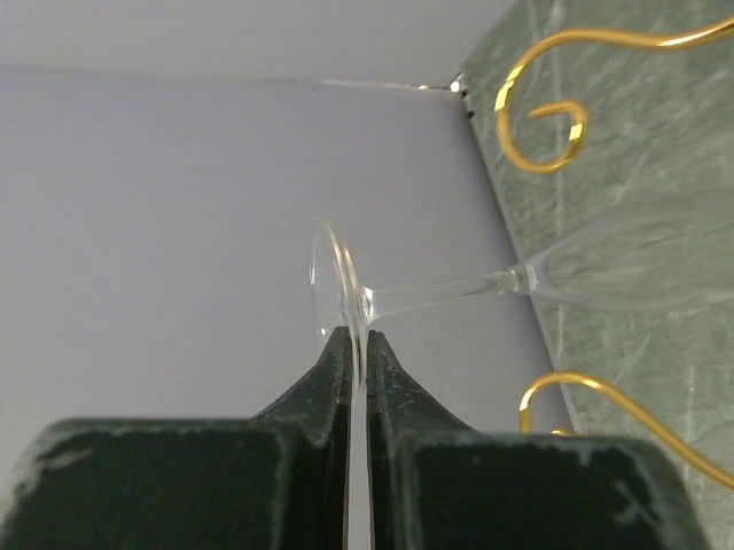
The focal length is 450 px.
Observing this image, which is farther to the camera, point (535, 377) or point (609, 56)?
point (535, 377)

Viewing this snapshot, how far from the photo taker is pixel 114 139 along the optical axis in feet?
1.272

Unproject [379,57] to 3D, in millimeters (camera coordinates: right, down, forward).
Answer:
(15, -245, 496)

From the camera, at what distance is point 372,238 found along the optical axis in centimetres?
47.1

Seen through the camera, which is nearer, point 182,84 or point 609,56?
point 609,56

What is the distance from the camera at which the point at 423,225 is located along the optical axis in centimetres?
50.6

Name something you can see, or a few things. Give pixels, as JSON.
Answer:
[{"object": "clear wine glass", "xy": [344, 292]}, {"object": "wine glass rack", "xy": [539, 115]}]

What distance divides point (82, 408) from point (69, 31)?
294 mm

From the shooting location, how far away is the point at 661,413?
394 millimetres

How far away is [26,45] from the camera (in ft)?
1.163

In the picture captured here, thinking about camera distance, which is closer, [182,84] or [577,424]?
[182,84]

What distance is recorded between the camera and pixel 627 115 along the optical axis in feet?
1.255

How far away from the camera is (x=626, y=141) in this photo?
1.268 feet

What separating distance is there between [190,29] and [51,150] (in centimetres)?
15.5

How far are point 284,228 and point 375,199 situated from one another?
0.111 m

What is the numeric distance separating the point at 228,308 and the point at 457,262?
25.8 centimetres

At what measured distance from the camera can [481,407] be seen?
469 millimetres

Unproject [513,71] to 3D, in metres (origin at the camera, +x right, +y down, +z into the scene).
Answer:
(0.149, -0.209, 0.450)
